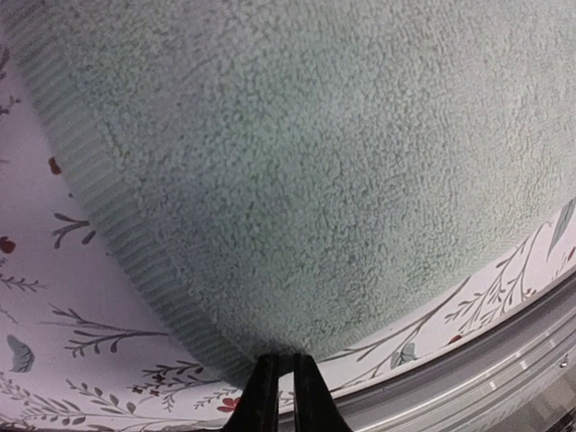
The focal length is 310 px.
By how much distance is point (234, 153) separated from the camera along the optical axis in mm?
68

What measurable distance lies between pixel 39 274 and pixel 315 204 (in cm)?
8.4

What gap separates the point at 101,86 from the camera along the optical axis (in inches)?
2.26

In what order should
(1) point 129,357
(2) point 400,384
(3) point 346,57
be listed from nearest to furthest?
(3) point 346,57, (1) point 129,357, (2) point 400,384

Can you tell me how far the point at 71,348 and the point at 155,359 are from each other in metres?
0.032

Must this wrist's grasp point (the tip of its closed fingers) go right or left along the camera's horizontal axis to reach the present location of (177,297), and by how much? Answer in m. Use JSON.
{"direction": "left", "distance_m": 0.030}

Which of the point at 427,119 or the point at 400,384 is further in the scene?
the point at 400,384

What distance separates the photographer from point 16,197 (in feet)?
0.200

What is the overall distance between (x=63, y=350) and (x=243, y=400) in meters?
0.070

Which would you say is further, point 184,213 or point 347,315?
point 347,315

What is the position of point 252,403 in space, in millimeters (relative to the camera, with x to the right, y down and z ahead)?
(-8, 47, 65)

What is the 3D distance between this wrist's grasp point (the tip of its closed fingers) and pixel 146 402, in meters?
0.060

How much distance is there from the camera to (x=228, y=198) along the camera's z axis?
0.072m

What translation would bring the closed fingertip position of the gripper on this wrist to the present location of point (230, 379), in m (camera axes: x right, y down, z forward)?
(-0.019, 0.007, 0.002)

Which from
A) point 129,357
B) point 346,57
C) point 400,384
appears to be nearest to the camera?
point 346,57

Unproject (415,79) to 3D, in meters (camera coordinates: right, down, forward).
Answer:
(0.034, -0.034, 0.069)

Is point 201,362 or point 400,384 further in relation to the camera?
point 400,384

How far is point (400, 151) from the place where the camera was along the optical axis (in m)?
0.075

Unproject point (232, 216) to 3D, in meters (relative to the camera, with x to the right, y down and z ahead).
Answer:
(-0.013, 0.001, 0.074)

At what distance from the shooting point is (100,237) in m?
0.070

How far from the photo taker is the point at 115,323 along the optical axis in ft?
0.264

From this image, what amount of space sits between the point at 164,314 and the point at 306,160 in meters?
0.059

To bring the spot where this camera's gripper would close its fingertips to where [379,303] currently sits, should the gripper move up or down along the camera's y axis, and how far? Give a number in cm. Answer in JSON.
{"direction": "up", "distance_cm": 2.2}

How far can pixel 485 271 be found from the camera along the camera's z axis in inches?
3.93

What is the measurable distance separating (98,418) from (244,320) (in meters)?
0.095

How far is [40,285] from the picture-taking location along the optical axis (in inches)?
2.81

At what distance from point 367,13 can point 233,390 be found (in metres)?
0.126
